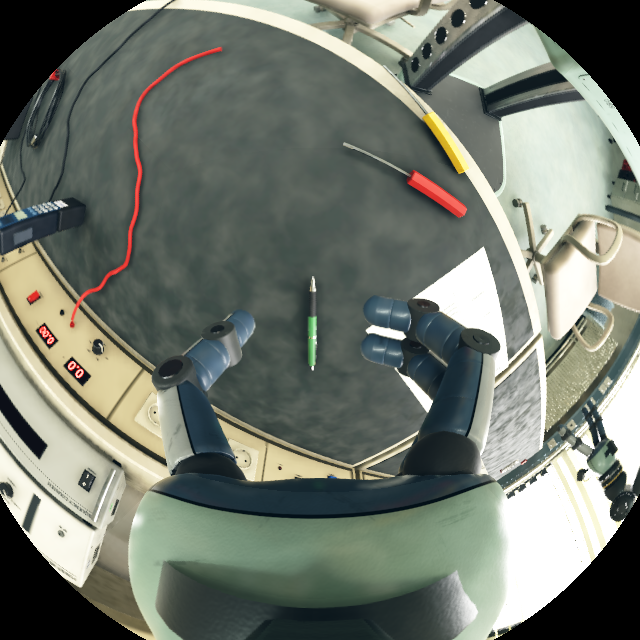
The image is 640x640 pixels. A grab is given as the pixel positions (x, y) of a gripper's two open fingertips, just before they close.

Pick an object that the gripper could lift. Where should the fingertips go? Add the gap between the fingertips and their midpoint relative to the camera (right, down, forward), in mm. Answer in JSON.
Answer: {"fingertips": [[401, 191], [414, 163]], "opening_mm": 39, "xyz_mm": [98, -159, 195]}

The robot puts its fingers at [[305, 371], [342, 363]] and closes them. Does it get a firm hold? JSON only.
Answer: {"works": false, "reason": "off_balance"}

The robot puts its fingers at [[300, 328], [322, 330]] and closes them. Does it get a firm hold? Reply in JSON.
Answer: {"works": true}

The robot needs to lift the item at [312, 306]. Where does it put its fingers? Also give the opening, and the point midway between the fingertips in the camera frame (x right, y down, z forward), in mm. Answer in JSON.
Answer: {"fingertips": [[300, 329], [322, 330]], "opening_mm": 30, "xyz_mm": [-11, 13, 290]}

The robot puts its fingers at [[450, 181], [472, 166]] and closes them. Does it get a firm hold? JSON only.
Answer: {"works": false, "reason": "off_balance"}

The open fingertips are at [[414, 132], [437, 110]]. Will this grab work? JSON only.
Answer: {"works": true}

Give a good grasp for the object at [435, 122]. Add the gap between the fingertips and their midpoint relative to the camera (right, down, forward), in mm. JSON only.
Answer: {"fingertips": [[415, 136], [448, 121]], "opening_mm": 59, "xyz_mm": [130, -222, 160]}

